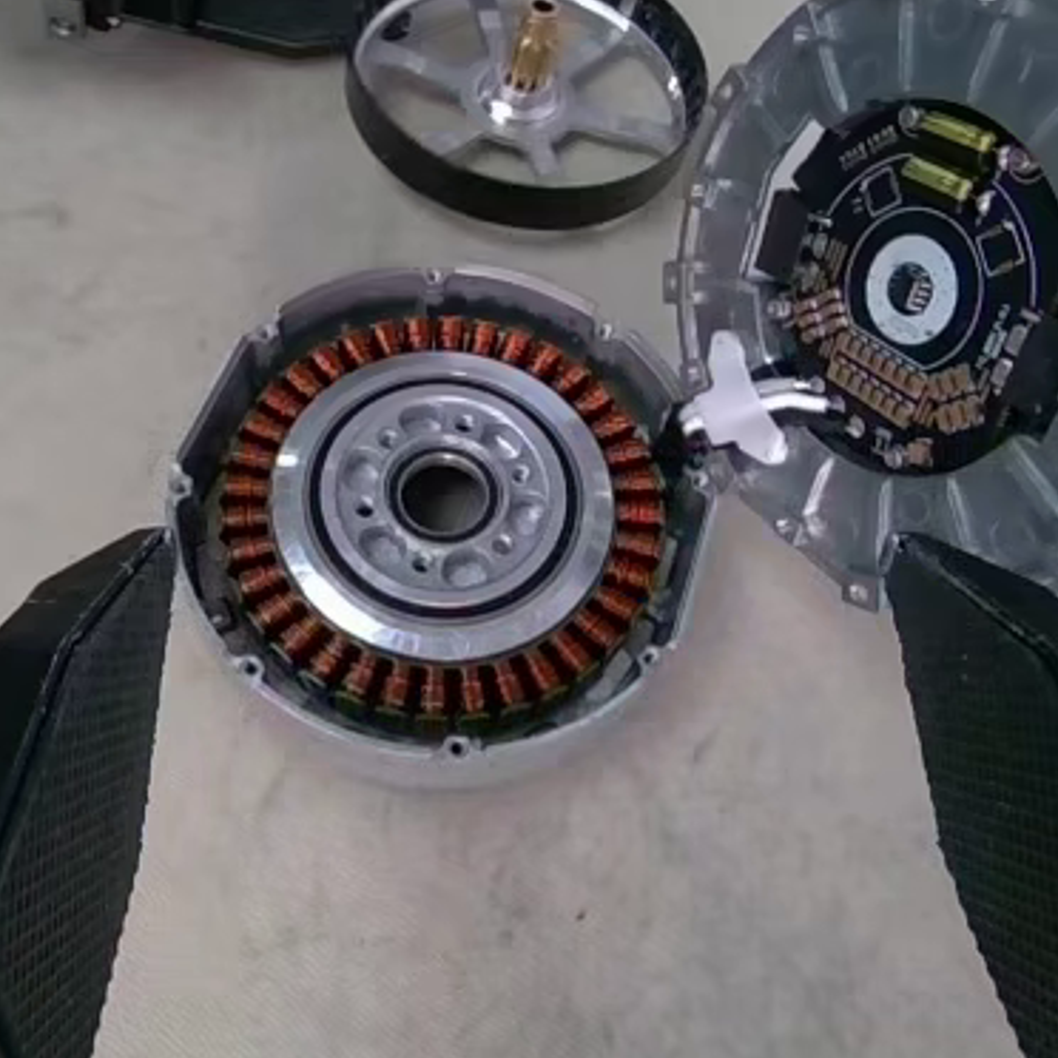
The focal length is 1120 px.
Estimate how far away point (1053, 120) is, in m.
0.133
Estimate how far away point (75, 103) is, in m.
0.267
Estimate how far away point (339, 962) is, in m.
0.176
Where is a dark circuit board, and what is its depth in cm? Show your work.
Pixel: (917, 246)
Endpoints: (863, 115), (988, 451)
Size in pixels = √((988 − 863)² + (451 − 115)²) = 358 px
Physical size ≈ 5.1 cm
Depth = focal length × physical size / size in pixels = 1120 × 5.1 / 358 = 16.0 cm
